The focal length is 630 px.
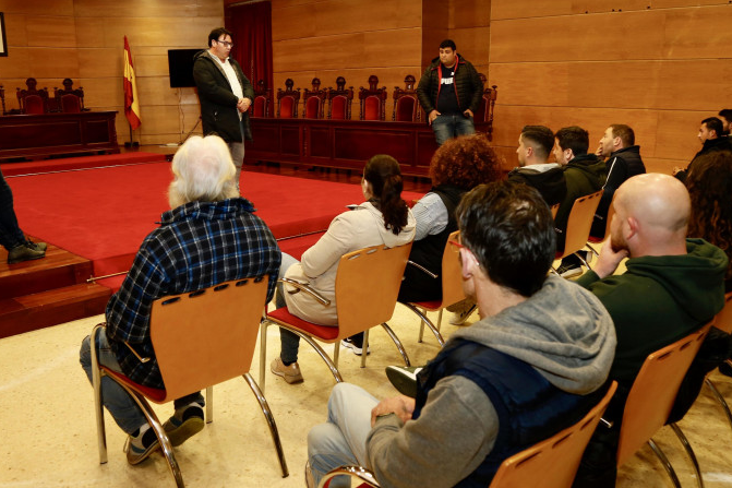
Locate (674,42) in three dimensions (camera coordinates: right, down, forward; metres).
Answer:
(3.29, -2.15, 6.83)

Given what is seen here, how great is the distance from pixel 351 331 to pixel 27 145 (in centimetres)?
824

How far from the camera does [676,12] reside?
6.77m

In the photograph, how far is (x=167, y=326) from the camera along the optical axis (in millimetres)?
1781

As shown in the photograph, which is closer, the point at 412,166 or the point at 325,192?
the point at 325,192

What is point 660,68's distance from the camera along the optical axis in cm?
697

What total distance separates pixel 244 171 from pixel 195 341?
639 cm

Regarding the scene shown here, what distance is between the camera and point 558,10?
7633 mm

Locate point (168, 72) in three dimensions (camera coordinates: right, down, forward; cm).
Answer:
(-373, -322, 1185)

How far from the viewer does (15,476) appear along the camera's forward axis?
6.81 ft

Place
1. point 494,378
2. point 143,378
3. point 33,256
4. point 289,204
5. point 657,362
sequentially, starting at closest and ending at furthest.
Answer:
point 494,378 → point 657,362 → point 143,378 → point 33,256 → point 289,204

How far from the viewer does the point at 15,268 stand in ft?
11.9

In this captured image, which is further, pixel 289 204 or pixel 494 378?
pixel 289 204

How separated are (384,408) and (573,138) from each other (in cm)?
319

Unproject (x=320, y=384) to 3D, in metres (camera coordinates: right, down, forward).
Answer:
(-0.21, 0.64, 2.82)

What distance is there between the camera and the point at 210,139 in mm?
2070

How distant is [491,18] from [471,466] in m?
8.05

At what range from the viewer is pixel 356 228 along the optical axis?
2.44 metres

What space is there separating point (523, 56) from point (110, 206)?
532cm

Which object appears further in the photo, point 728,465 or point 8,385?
point 8,385

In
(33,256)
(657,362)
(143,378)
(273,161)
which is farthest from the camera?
(273,161)

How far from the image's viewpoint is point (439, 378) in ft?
3.74

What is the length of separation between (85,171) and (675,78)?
7097 mm
